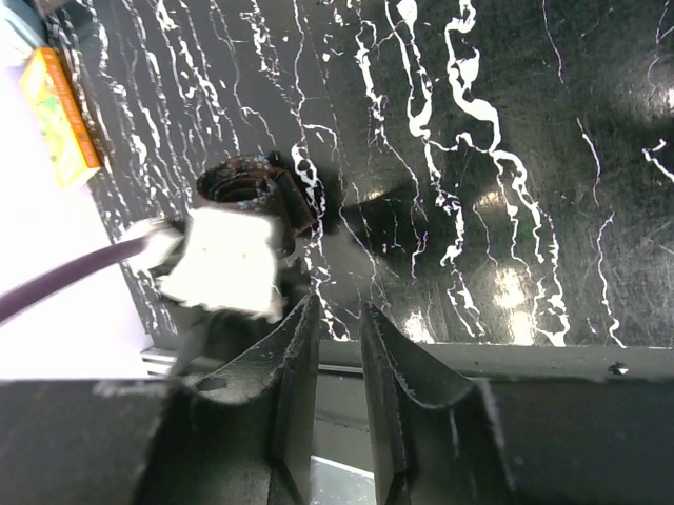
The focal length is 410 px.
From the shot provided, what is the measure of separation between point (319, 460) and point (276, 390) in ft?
1.657

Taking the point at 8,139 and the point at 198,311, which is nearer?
the point at 198,311

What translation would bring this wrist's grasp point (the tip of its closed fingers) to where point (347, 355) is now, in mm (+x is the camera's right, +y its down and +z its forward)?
(8, 84, 287)

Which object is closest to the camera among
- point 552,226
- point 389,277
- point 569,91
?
point 569,91

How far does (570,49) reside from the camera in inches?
9.15

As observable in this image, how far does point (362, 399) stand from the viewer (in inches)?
17.17

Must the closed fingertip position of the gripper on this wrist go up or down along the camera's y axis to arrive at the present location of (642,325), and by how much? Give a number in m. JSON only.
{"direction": "down", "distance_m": 0.023}

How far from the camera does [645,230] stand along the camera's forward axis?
0.777 feet

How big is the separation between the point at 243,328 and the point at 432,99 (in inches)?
8.01

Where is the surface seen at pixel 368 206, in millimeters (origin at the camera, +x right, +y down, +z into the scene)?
(23, -44, 358)

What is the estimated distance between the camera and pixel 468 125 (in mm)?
282

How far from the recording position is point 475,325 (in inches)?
12.89

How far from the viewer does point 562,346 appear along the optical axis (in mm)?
290

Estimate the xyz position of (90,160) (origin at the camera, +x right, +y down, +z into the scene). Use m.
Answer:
(-0.412, -0.158, 0.670)

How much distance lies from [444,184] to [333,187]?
0.110 meters

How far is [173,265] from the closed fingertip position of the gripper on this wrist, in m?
0.093

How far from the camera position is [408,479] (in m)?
0.066

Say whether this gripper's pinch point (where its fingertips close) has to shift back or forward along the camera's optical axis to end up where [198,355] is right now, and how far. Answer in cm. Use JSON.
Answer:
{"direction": "forward", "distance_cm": 9.0}

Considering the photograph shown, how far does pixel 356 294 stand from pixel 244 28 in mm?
272

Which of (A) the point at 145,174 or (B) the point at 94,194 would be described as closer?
(A) the point at 145,174

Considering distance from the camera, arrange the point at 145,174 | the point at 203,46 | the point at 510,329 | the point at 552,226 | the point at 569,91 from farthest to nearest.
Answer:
the point at 145,174 → the point at 203,46 → the point at 510,329 → the point at 552,226 → the point at 569,91

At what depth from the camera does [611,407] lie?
33mm

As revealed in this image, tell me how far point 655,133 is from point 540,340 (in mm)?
151

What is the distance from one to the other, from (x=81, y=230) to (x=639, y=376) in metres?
0.859

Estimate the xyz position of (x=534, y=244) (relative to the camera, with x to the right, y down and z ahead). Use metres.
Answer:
(0.131, -0.008, 0.279)

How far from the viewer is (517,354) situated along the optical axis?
12.40 inches
